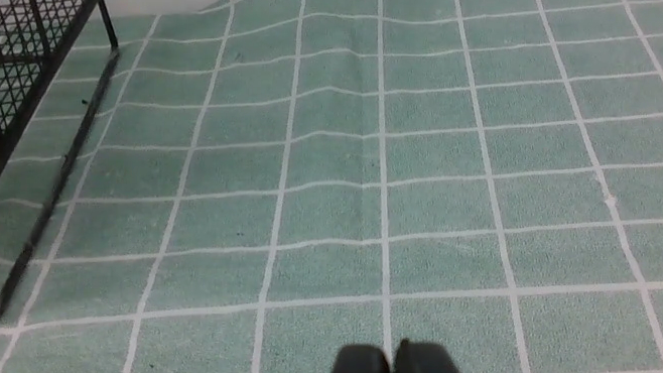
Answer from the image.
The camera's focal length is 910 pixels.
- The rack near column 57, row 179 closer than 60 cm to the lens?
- yes
